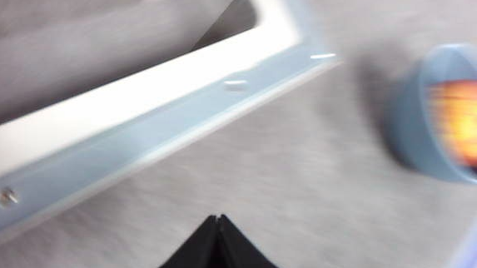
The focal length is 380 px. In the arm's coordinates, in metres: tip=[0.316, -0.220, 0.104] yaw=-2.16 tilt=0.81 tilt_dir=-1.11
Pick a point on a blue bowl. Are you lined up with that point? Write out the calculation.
Blue bowl: at (411, 127)
Where the gripper would land if lowered vertically: (139, 256)
Gap right in the picture ≈ 0.216 m
Gap up in the picture ≈ 0.106 m
Picture right, in the arm's axes = (cos(yaw), sin(yaw)) = (cos(-2.16), sin(-2.16)) = (-0.556, -0.831)
Picture up, in the arm's axes = (-sin(yaw), cos(yaw)) = (0.831, -0.556)
Move = gap right × picture right + gap up × picture up = 0.216 × (-0.556, -0.831) + 0.106 × (0.831, -0.556) = (-0.032, -0.238) m
Target = tip + move = (0.316, -0.220) + (-0.032, -0.238) = (0.284, -0.458) m
Distance to move = √((-0.032)² + (-0.238)²) = 0.240 m
Lined up (within 0.02 m)? 0.240 ≥ 0.02, so no
